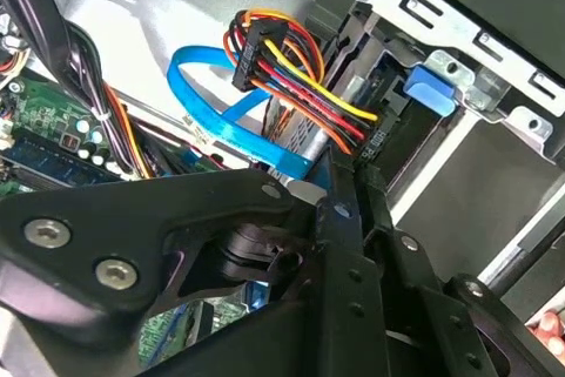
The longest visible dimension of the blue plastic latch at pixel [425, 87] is 2 cm.
